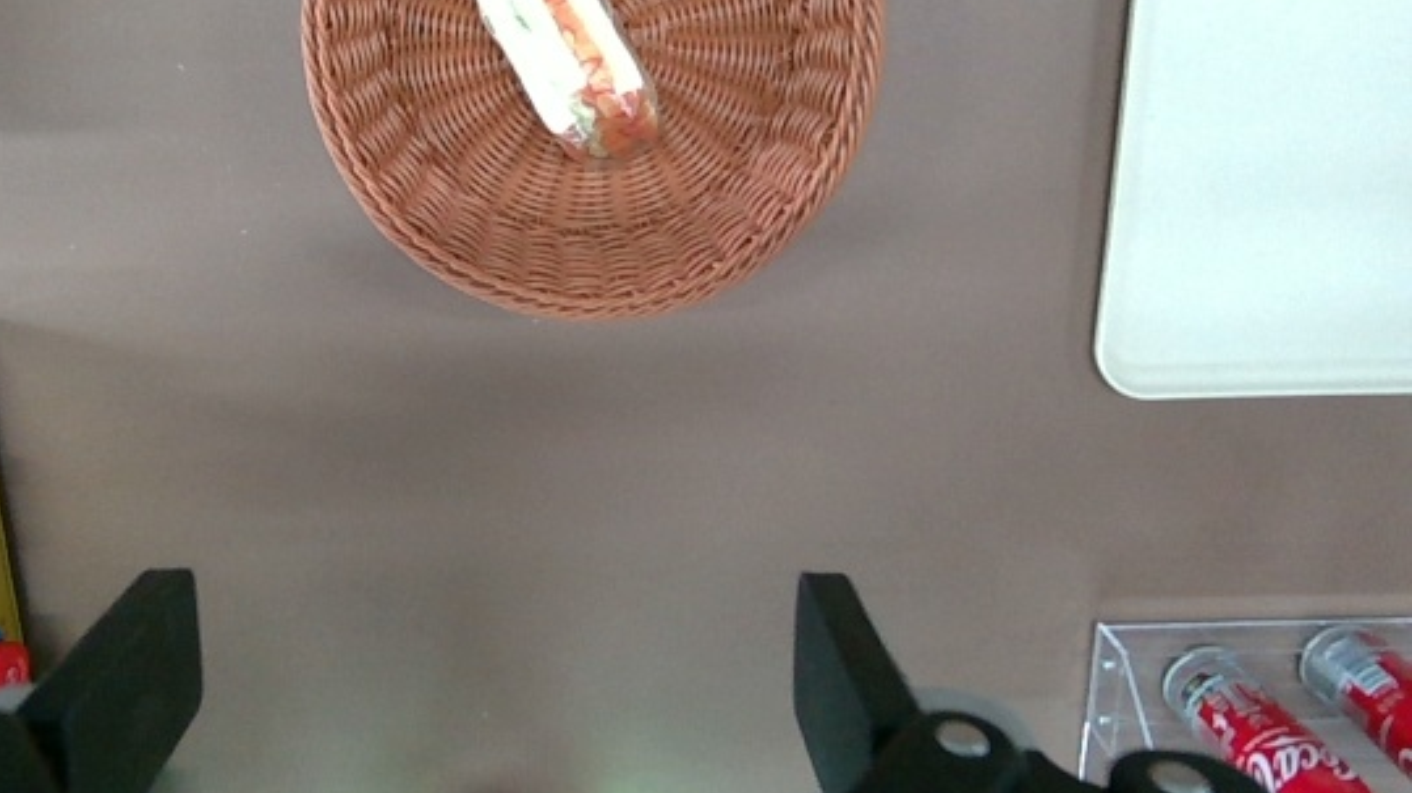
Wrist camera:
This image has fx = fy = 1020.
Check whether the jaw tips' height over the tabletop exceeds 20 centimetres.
yes
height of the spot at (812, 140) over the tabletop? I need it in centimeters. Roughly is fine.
4 centimetres
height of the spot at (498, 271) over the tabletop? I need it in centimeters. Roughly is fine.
5 centimetres
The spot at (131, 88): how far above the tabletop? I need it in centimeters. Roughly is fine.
0 centimetres
